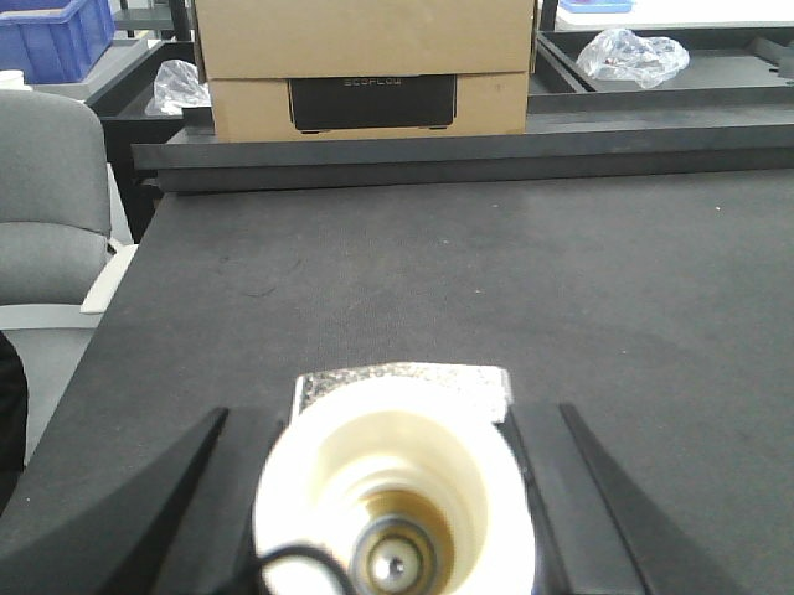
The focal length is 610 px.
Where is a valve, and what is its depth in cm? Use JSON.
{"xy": [398, 484], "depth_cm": 10.9}
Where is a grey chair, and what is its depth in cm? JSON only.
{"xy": [51, 198], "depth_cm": 108.7}
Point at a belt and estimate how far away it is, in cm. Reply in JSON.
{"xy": [495, 273], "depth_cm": 76.2}
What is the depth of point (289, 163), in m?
0.898
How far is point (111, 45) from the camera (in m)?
1.587
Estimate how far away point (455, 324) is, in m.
0.679
